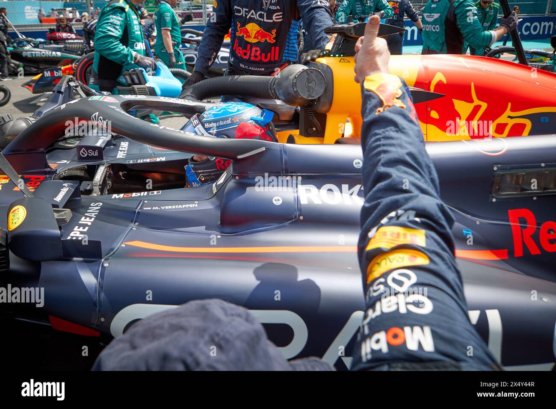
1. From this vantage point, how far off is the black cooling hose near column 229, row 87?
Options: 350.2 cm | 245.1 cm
245.1 cm
